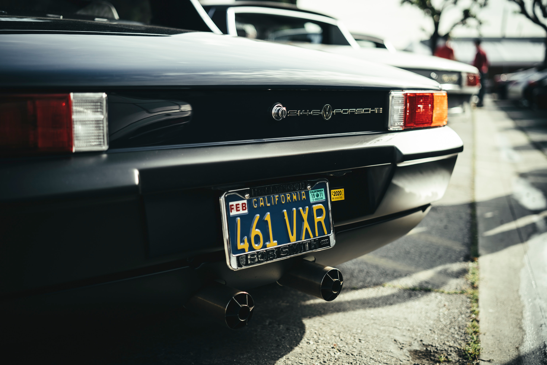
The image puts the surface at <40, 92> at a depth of 1.2 metres.
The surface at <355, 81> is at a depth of 1.5 metres.
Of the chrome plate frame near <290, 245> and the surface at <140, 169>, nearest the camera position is the surface at <140, 169>.
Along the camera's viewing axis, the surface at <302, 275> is 1.5 metres out.
